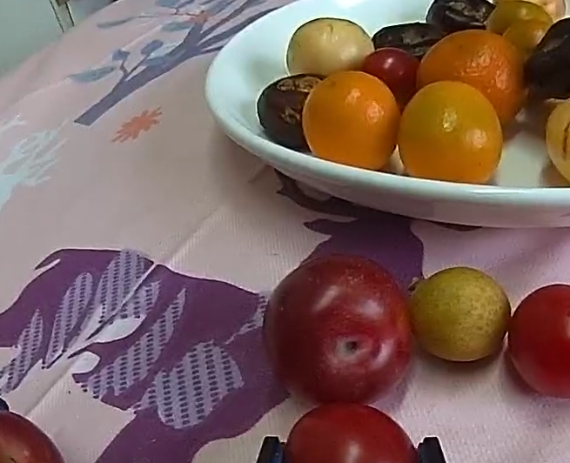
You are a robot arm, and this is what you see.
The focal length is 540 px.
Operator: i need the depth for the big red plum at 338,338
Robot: ~12.1 cm
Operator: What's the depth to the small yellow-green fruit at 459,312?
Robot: ~12.8 cm
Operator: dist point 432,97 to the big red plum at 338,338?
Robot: ~9.5 cm
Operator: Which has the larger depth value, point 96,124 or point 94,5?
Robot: Point 94,5
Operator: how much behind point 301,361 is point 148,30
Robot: ~34.1 cm
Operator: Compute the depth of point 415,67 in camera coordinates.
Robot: ~21.6 cm
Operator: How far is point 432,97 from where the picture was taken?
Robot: ~17.3 cm
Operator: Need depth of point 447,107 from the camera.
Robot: ~16.9 cm
